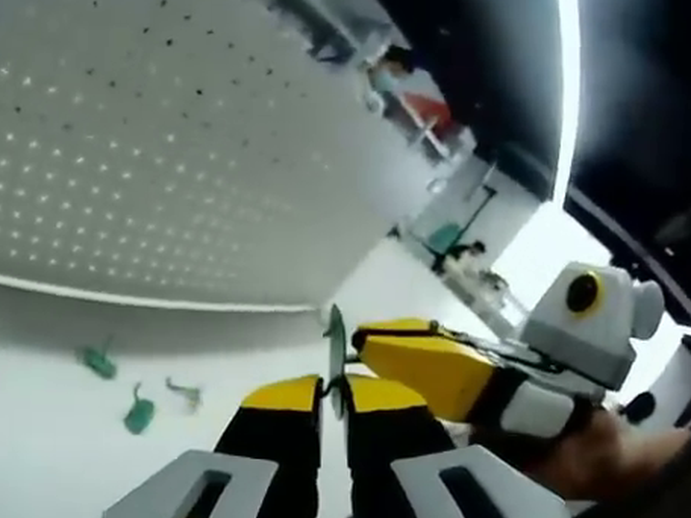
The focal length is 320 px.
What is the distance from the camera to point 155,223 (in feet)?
1.01

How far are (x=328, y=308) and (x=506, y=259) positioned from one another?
468.9 centimetres

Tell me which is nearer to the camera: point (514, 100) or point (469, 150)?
point (514, 100)

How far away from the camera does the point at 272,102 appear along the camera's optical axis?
297 millimetres

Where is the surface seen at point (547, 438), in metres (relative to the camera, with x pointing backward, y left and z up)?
(-0.101, -0.086, -0.078)

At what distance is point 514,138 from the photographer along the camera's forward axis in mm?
3864

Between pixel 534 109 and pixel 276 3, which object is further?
pixel 534 109

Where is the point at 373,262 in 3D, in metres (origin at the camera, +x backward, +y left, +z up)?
(-1.323, -0.115, -0.016)

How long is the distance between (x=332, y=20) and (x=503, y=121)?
2.75 metres

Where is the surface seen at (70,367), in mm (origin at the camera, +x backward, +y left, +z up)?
(-227, 277, -123)

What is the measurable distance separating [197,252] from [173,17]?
28.0cm

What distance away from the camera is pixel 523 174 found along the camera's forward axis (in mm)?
4579

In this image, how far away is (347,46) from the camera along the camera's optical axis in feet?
7.94

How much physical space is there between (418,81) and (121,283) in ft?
13.35

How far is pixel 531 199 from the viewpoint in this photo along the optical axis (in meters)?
4.57

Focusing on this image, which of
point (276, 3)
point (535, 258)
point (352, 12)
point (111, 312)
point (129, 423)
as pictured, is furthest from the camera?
point (535, 258)

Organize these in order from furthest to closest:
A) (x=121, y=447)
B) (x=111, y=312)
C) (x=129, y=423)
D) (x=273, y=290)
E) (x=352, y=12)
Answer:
(x=352, y=12)
(x=273, y=290)
(x=111, y=312)
(x=129, y=423)
(x=121, y=447)

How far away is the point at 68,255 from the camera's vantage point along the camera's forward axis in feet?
0.83

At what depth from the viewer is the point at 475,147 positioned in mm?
4893

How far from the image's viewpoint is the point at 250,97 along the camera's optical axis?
0.28 metres

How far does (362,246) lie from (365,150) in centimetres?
23.1

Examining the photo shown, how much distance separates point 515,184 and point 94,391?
221.44 inches

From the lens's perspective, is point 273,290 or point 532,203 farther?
point 532,203
